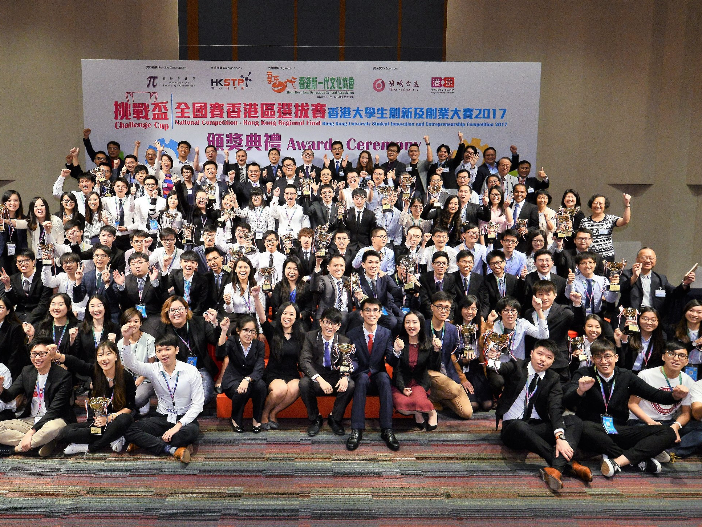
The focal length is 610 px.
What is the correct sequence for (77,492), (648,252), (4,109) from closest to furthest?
(77,492)
(648,252)
(4,109)

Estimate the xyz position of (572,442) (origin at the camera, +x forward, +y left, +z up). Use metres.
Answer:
(3.90, -1.35, -1.10)

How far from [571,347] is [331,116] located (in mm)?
4157

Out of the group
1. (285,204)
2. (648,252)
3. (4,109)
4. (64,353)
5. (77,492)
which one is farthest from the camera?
(4,109)

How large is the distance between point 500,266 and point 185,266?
2.61m

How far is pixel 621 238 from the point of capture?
351 inches

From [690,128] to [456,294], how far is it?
5.34 meters

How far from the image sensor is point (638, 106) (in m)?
8.53

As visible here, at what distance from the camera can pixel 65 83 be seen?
302 inches

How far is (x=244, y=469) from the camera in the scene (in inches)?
147

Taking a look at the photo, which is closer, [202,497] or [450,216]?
[202,497]

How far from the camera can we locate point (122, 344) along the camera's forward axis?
4177 mm

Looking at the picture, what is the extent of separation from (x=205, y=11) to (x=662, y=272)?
7.19 m

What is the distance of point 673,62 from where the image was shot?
8.45m

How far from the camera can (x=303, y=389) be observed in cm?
427

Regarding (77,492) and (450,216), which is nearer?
(77,492)

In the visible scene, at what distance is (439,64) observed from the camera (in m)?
7.56

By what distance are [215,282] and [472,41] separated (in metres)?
5.21

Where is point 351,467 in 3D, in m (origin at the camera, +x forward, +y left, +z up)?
(3.84, 0.00, -1.27)

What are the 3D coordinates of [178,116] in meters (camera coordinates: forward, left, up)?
(7.25, 2.09, 1.78)

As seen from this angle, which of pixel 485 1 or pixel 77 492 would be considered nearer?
pixel 77 492

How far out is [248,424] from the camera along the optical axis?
433 centimetres

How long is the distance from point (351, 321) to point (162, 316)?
1403 mm
